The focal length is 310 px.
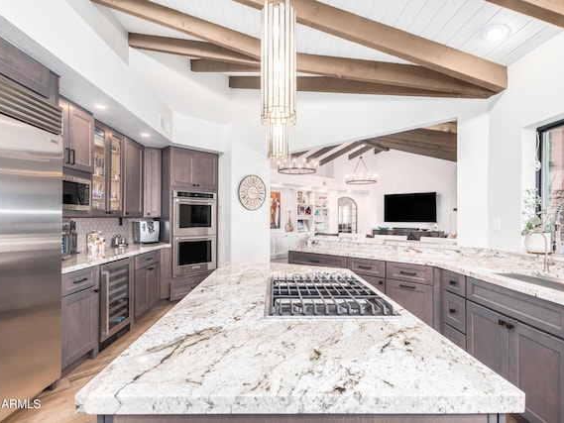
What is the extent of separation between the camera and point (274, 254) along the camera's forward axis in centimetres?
946

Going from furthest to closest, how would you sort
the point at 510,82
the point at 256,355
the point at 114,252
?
the point at 114,252, the point at 510,82, the point at 256,355

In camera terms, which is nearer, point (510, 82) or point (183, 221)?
point (510, 82)

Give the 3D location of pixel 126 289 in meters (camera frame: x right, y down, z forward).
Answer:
(-1.58, 0.80, 3.14)

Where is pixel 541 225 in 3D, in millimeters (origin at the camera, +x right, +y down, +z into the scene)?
(2002, 107, 2319)

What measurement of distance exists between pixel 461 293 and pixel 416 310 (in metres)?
0.58

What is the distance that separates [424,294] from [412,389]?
7.93 ft

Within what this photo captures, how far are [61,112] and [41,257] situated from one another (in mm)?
1012

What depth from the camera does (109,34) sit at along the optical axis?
3095 millimetres

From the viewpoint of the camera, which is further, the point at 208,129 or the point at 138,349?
the point at 208,129

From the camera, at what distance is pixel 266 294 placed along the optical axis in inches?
58.6

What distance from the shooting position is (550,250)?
87.3 inches

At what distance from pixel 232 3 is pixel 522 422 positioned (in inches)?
141

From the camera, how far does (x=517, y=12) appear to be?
189 cm

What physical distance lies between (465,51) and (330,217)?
360 inches

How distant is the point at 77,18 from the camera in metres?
2.24

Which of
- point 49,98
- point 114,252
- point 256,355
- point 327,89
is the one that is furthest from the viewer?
point 327,89

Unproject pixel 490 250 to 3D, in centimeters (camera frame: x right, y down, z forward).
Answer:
(195, 36, 282)

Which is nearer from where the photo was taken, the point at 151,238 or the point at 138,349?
the point at 138,349

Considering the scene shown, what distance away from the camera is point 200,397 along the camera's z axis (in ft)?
2.22

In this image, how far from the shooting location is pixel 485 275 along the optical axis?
2093mm

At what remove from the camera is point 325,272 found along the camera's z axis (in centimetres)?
194

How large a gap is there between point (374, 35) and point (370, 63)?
2.62ft
